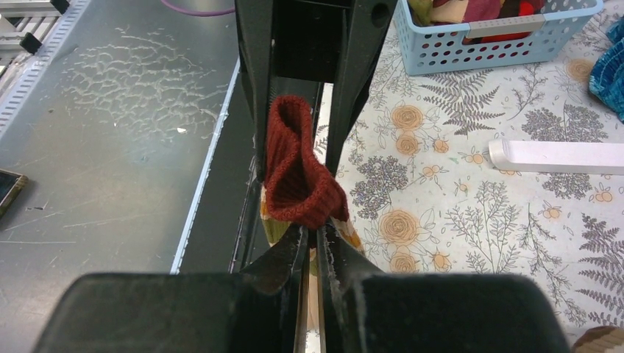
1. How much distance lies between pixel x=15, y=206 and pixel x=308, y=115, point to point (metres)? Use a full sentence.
From pixel x=15, y=206 to pixel x=308, y=115 it is 0.487 metres.
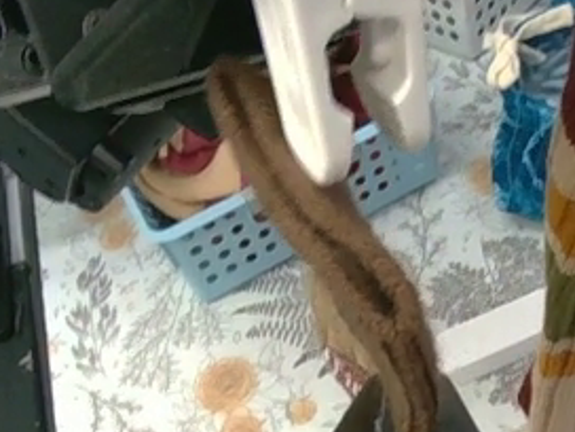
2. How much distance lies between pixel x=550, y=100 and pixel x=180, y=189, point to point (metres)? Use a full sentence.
From pixel x=550, y=100 to pixel x=180, y=189 it is 0.270 metres.
